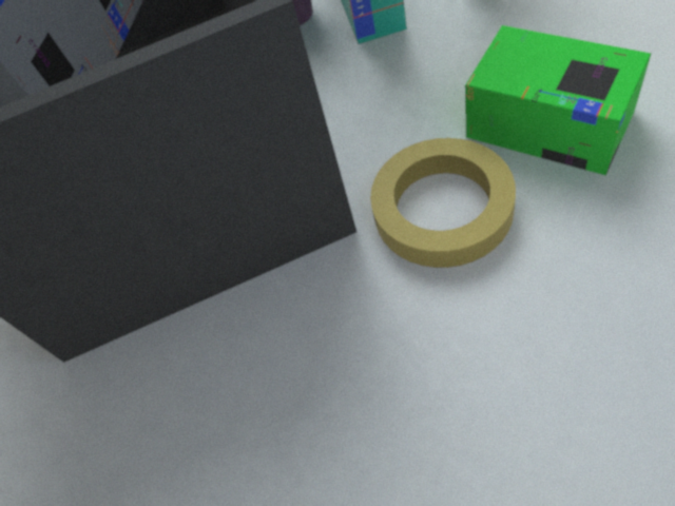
How far back is the box at (554, 97) relative to the point at (133, 116), as seen by the camera? [millimeters] Roughly is fine. Just the number.
121
How far back is the point at (63, 385) relative to the point at (168, 106), as seen by the camera? [millimeters] Roughly is fine. Just the number.
132
How far back is the point at (167, 19) relative to the point at (410, 188), as seen by the camera? [millimeters] Roughly is fine. Just the number.
174
What's the range from the camera to the point at (301, 202)? [millimeters] Roughly is fine. Just the number.
458
